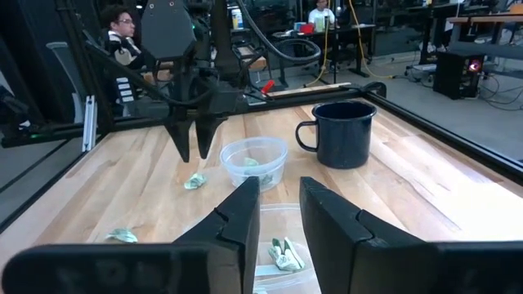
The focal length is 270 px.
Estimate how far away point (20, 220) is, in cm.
40.5
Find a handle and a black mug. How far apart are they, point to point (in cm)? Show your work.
Handle: pixel (304, 123), depth ≈ 45.9 cm
Black mug: pixel (341, 122), depth ≈ 40.0 cm
Difference in the image plane ≈ 4.7 cm
Depth difference = 45.9 - 40.0 = 5.9 cm
Straight-line distance = sqrt(difference in the image plane^2 + depth difference^2) = sqrt(4.7^2 + 5.9^2) = 7.5 cm
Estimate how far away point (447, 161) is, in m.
0.424
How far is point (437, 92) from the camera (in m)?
3.115
